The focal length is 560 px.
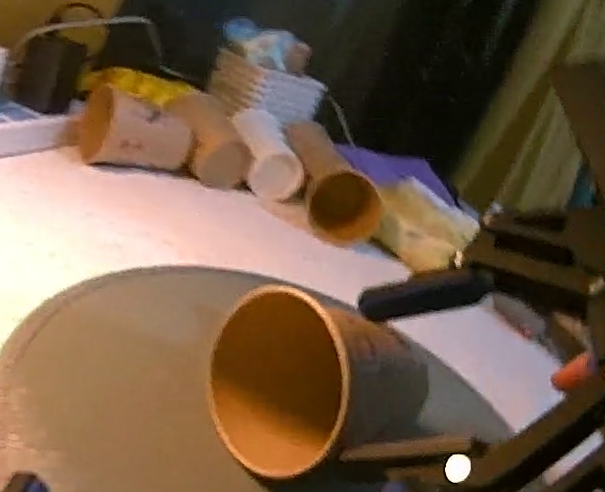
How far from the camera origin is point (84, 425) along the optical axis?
19.5cm

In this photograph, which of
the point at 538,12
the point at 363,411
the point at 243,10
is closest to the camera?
the point at 363,411

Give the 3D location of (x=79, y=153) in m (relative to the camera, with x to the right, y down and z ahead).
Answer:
(-0.195, -0.088, 0.467)

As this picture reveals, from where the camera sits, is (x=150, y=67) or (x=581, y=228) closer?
(x=581, y=228)

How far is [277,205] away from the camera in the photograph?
54.7 centimetres

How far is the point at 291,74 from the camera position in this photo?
631mm

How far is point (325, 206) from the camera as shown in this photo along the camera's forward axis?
543 millimetres

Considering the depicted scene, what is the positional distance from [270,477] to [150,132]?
1.084ft

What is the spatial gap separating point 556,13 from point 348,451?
3.994ft

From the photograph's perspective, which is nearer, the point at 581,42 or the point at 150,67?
the point at 150,67

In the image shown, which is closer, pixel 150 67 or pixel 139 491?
pixel 139 491

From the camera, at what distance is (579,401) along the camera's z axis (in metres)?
0.16

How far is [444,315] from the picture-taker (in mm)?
478

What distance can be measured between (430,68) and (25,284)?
1.10m

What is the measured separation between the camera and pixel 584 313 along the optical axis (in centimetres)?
19.7

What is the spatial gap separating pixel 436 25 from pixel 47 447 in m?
1.22

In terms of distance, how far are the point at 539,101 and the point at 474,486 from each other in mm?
1196

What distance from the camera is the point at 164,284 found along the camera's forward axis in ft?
1.05

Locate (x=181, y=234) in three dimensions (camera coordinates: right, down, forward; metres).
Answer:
(-0.087, -0.009, 0.400)

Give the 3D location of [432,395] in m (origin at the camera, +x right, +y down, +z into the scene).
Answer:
(0.084, 0.091, 0.338)

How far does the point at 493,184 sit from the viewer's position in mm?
1232

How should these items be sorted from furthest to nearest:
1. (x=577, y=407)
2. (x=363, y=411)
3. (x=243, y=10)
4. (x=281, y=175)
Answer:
1. (x=243, y=10)
2. (x=281, y=175)
3. (x=363, y=411)
4. (x=577, y=407)

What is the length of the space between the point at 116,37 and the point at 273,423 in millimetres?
468
